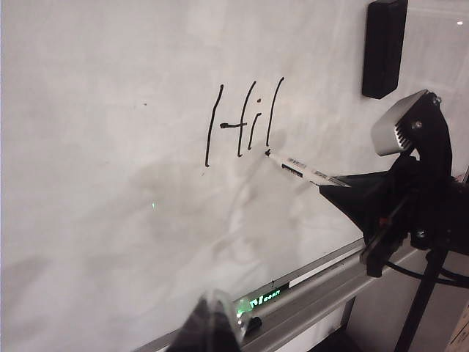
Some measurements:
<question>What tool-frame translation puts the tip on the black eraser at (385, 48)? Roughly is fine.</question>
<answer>Right by 0.19 metres, up by 0.02 metres, forward by 0.38 metres</answer>
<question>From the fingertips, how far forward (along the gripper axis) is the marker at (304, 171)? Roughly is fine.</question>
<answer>About 0.26 metres</answer>
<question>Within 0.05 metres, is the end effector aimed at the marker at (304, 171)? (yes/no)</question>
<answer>No</answer>
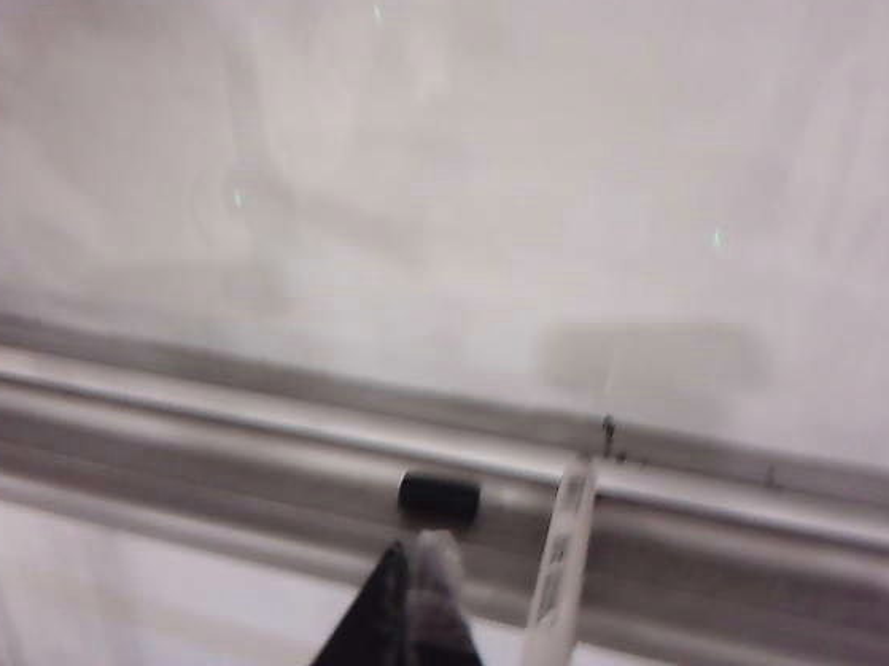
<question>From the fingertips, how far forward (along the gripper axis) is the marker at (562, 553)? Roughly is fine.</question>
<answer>About 0.11 metres</answer>
